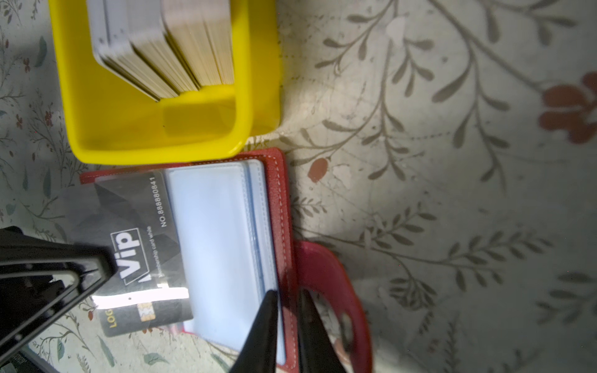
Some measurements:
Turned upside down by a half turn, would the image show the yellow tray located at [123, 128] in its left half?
No
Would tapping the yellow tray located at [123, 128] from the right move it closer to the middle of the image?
No
